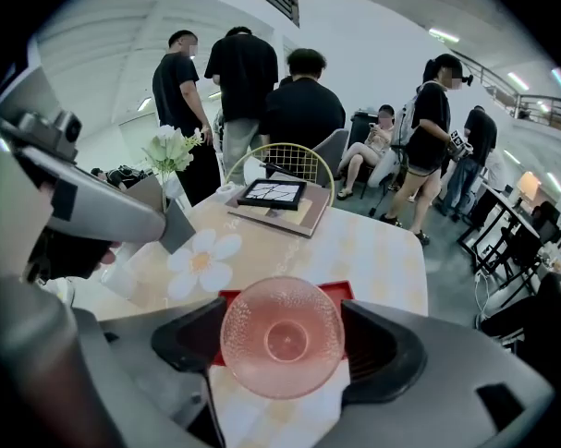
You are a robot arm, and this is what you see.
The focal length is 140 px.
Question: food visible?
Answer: Nope.

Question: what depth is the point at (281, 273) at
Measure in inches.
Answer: Approximately 8.8 inches.

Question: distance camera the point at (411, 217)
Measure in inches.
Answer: Approximately 50.3 inches.

